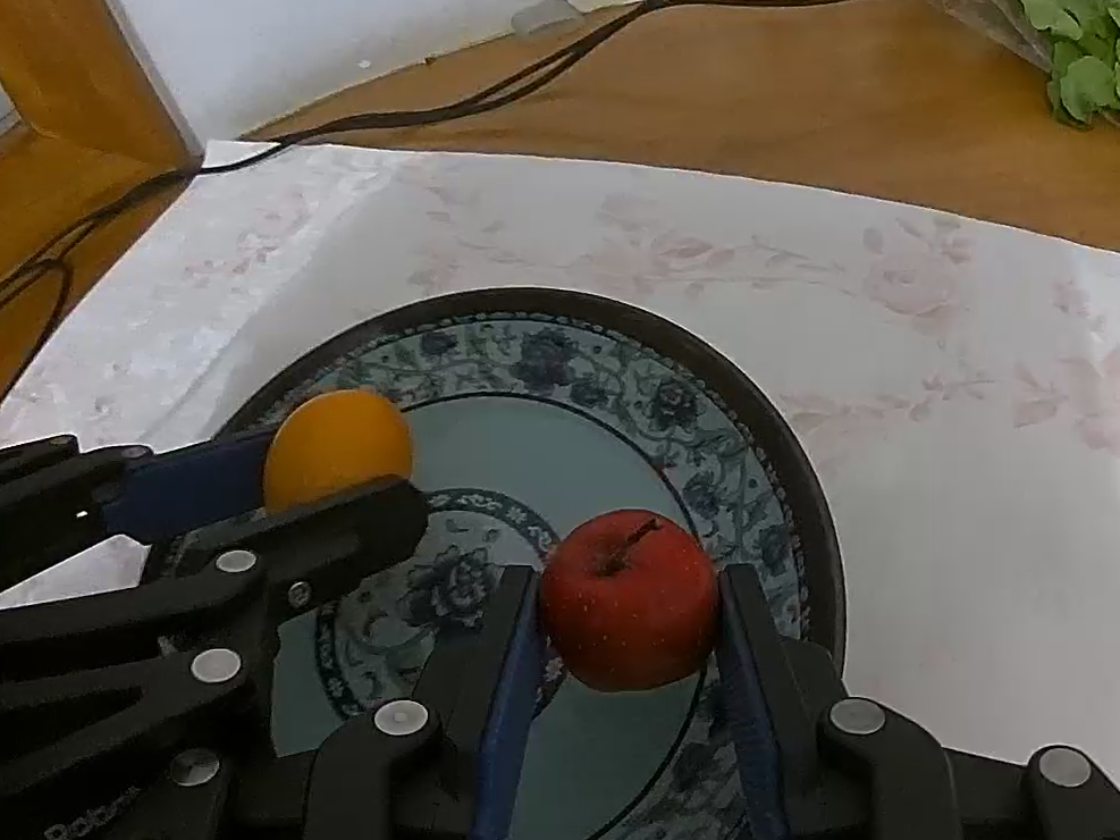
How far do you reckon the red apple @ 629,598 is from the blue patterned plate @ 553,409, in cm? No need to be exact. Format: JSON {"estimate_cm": 8}
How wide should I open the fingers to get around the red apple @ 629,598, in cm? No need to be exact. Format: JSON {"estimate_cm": 3}
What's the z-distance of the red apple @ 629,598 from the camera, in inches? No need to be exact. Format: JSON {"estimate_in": 4}
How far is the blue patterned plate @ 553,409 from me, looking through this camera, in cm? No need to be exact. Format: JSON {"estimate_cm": 18}
